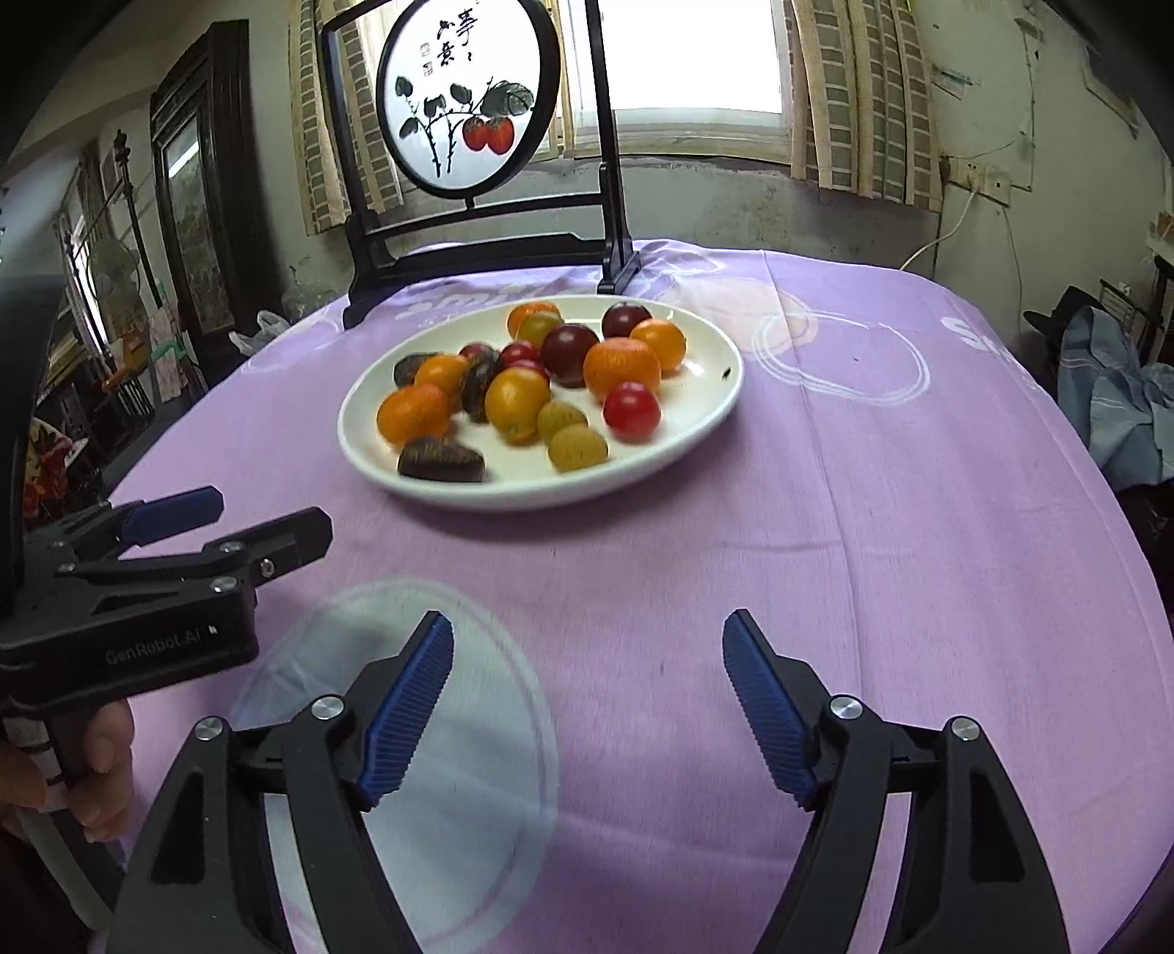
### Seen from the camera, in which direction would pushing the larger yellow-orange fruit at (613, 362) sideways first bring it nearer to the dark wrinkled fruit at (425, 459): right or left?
Left.

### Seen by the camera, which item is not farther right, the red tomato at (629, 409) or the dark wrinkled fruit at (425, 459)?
The dark wrinkled fruit.

